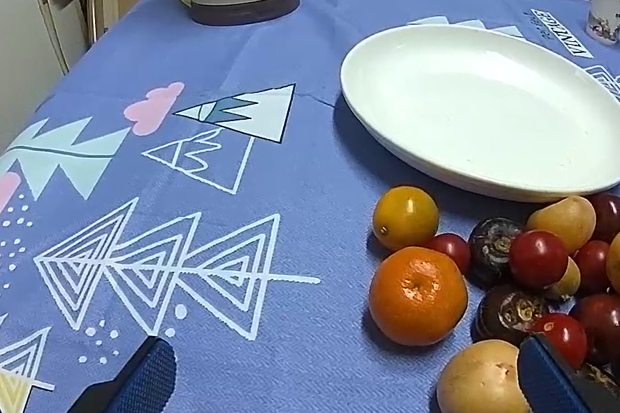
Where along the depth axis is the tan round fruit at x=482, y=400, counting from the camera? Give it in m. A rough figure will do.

About 0.16 metres from the camera.

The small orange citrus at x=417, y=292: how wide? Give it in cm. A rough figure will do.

5 centimetres

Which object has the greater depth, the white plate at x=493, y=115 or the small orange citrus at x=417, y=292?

The white plate is more distant.

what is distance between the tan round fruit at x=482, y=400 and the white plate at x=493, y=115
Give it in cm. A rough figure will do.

Approximately 26 centimetres.

